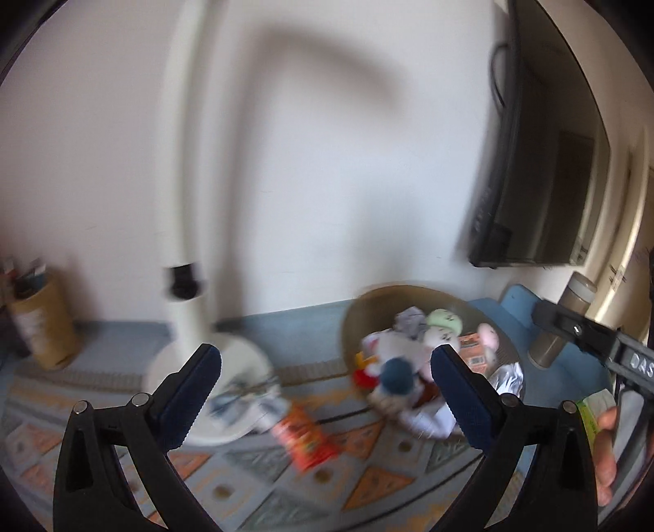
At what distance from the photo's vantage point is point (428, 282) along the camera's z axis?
17.55 inches

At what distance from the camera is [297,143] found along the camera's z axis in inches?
10.06

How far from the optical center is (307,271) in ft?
1.140

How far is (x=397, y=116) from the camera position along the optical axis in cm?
26.9

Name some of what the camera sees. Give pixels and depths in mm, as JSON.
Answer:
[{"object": "patterned cloth", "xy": [368, 487], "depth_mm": 181}, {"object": "orange-red packet", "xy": [304, 440], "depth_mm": 201}, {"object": "round tan basket", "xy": [360, 315], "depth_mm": 349}]

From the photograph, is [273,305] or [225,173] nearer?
[225,173]

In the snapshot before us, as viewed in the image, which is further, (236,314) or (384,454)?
(236,314)

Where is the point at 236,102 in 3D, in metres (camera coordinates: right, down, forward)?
(-0.092, -0.180, 0.210)

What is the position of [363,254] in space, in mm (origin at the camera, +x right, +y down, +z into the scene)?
(57, -27, 364)

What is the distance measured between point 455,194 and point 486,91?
0.206 meters

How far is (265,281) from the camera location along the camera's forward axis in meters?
0.334

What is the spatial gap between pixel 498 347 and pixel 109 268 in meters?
0.562

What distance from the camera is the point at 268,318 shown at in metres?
0.361

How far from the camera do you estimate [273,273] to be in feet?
1.089

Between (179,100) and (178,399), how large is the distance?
0.195 m

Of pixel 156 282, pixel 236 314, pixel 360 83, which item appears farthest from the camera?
pixel 236 314

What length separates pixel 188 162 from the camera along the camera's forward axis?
171mm

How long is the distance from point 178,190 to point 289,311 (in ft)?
0.796
